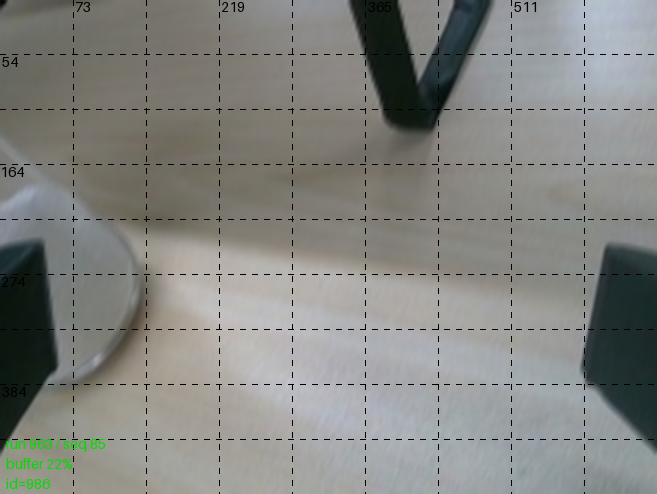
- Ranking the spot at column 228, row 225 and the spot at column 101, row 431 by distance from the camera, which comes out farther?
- the spot at column 228, row 225
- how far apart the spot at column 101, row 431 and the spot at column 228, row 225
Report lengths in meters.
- 0.084m
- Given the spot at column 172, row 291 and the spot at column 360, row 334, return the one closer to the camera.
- the spot at column 360, row 334
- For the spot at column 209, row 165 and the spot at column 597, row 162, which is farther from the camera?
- the spot at column 209, row 165
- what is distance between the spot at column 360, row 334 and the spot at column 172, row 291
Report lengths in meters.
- 0.074m
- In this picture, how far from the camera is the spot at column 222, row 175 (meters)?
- 0.235m
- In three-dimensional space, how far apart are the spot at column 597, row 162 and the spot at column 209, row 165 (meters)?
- 0.145m
